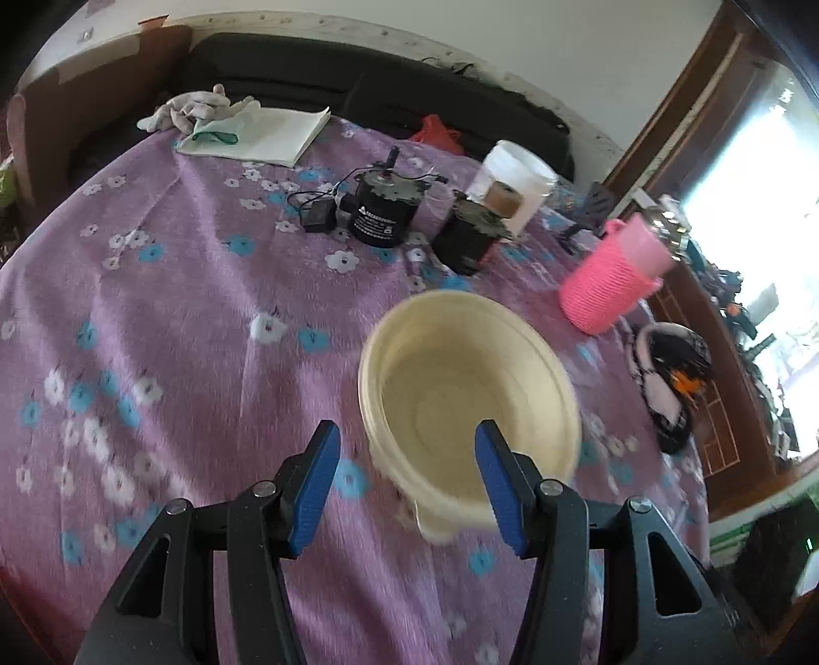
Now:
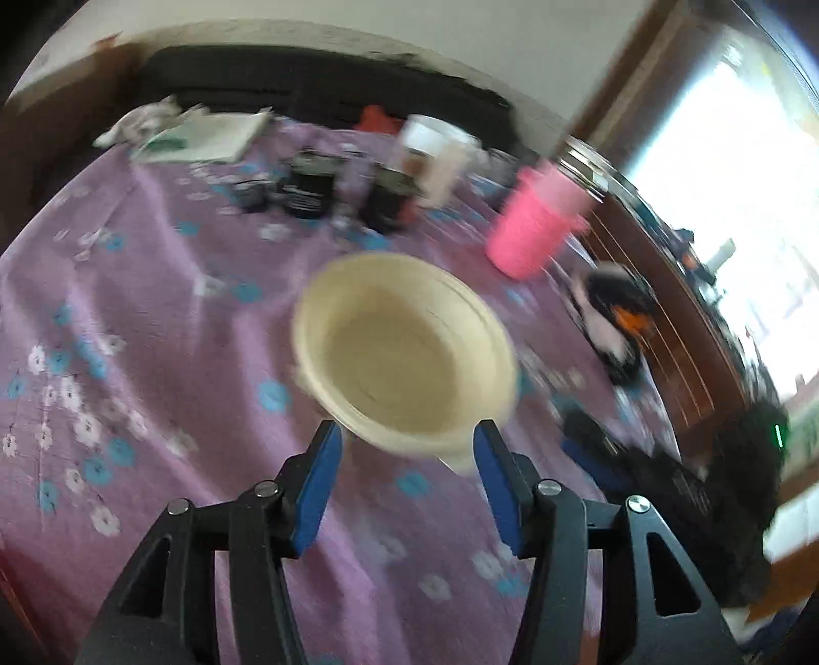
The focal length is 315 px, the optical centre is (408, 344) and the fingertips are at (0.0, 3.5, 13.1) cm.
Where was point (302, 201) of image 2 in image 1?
[373, 227]
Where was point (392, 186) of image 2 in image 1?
[476, 222]
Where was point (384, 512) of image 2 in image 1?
[453, 591]
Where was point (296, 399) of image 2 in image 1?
[372, 482]
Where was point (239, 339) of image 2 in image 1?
[303, 399]
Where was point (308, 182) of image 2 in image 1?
[384, 206]
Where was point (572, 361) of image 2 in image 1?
[630, 426]
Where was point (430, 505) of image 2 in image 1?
[495, 582]
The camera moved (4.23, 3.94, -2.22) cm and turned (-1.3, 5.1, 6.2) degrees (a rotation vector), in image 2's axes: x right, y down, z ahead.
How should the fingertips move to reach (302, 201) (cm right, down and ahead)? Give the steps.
Match in image 1: (373, 227)
Lens distortion: too large to triangulate
Estimated depth: about 27.9 cm
Right of the camera: about -10.5 cm
Down from the camera: about -14.3 cm
Offset = (right, down, depth) - fingertips = (-10.5, -14.3, 27.9) - (0.0, 3.5, 13.1) = (-10.5, -17.8, 14.8) cm
Between the fingers? no
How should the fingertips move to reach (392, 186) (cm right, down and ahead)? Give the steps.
Match in image 1: (476, 222)
Lens distortion: too large to triangulate
Estimated depth: about 29.0 cm
Right of the camera: about -1.6 cm
Down from the camera: about -16.0 cm
Offset = (right, down, depth) - fingertips = (-1.6, -16.0, 29.0) - (0.0, 3.5, 13.1) = (-1.6, -19.5, 15.9) cm
Between the fingers? no
